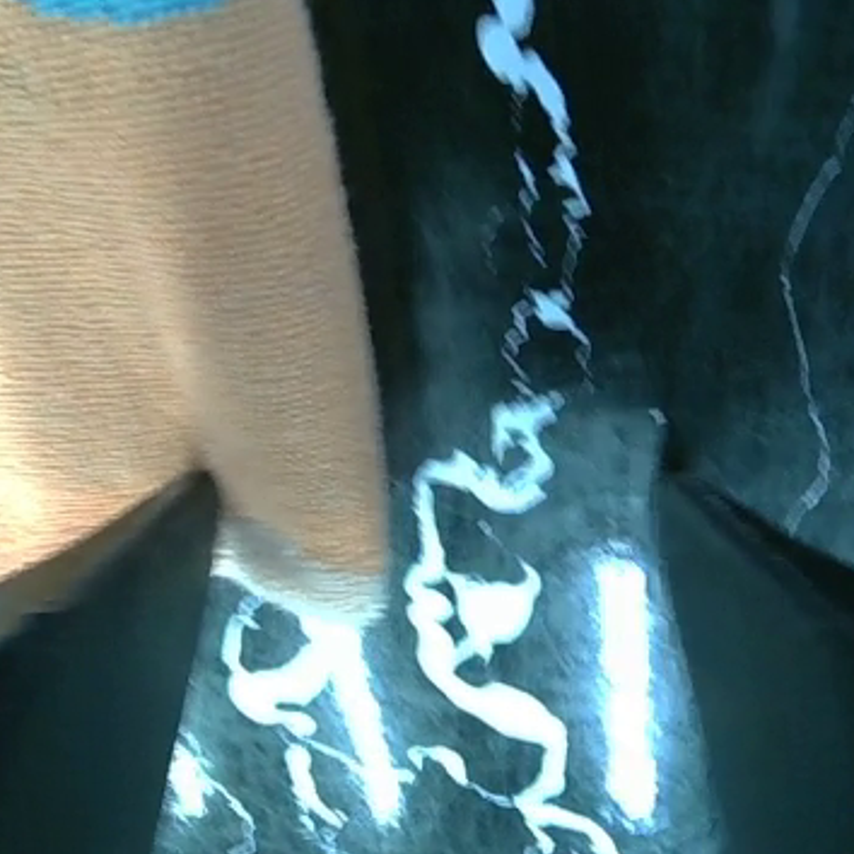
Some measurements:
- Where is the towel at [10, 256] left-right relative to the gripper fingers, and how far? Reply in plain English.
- Around 2.2 in to the left.
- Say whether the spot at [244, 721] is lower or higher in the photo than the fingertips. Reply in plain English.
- In the photo, the spot at [244, 721] appears lower than the fingertips.
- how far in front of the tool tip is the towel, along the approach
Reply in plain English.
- The towel is 0.5 in ahead.
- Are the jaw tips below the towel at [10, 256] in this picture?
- Yes.
